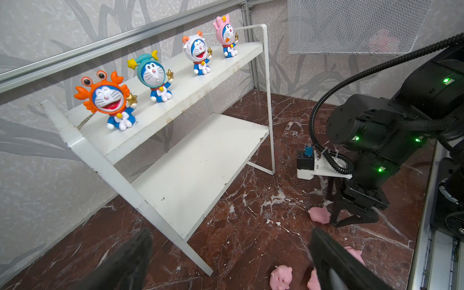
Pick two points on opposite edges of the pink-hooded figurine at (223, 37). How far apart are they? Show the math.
Actual size ≈ 2.9 cm
Endpoints: (217, 40), (235, 32)
Size in the image = √((235 − 217)² + (40 − 32)²) = 20 px
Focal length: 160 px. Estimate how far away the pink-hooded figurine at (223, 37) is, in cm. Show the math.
Distance = focal length × actual size ÷ size in the image = 160 × 2.9 ÷ 20 = 23.2 cm
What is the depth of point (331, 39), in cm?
55.3
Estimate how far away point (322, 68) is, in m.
0.685
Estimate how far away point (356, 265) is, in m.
0.063
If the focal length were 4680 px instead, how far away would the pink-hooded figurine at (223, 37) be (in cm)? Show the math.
Distance = focal length × actual size ÷ size in the image = 4680 × 2.9 ÷ 20 = 678.6 cm
